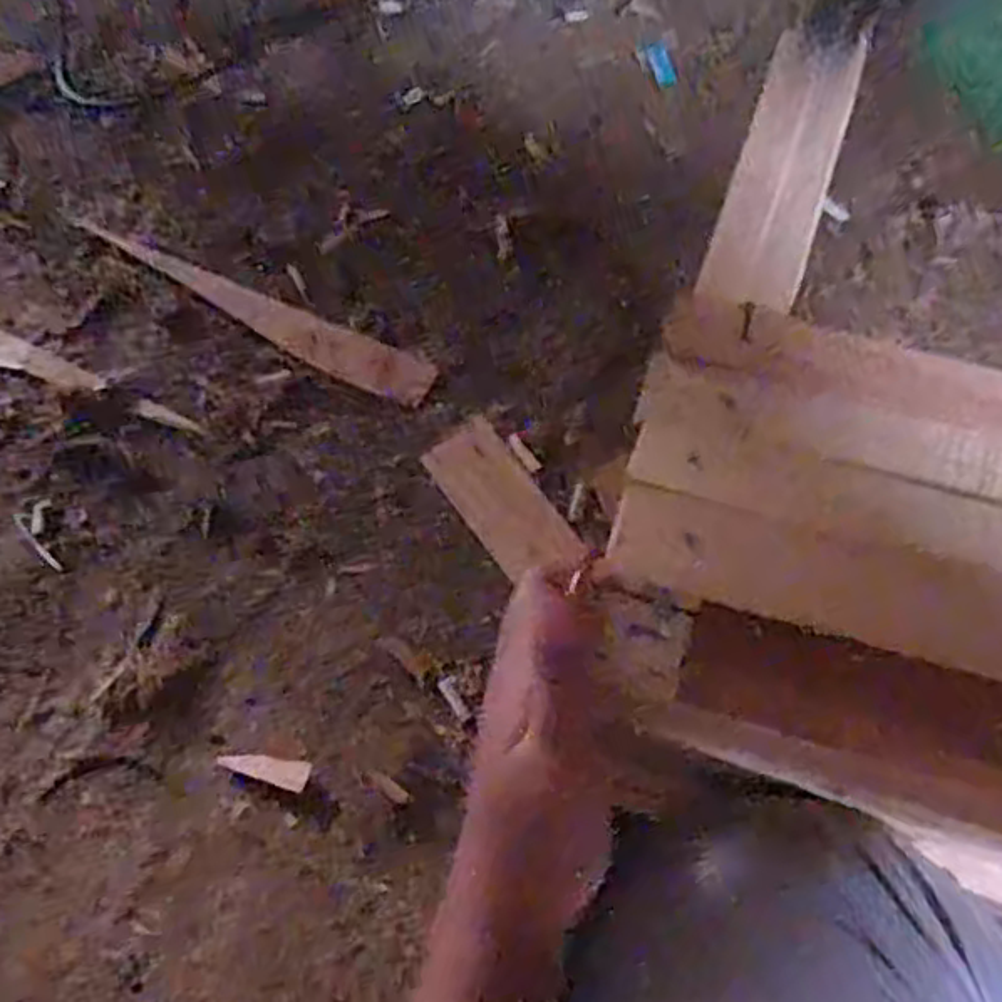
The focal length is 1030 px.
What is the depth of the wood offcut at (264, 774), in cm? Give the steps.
Edge pixels: (217, 757), (309, 781)
True size ≈ 5.9 cm
Apparent size = √((309 − 217)² + (781 − 757)²) = 95 px
Distance = focal length × true size ÷ apparent size = 1030 × 5.9 ÷ 95 = 64.0 cm
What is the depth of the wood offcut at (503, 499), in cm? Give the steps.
Edge pixels: (460, 424), (568, 563)
True size ≈ 12.3 cm
Apparent size = √((568 − 460)² + (563 − 424)²) = 176 px
Distance = focal length × true size ÷ apparent size = 1030 × 12.3 ÷ 176 = 72.0 cm
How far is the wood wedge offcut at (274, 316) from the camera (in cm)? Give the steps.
Edge pixels: (73, 225), (437, 374)
True size ≈ 30.2 cm
Apparent size = √((437 − 73)² + (374 − 225)²) = 393 px
Distance = focal length × true size ÷ apparent size = 1030 × 30.2 ÷ 393 = 79.2 cm
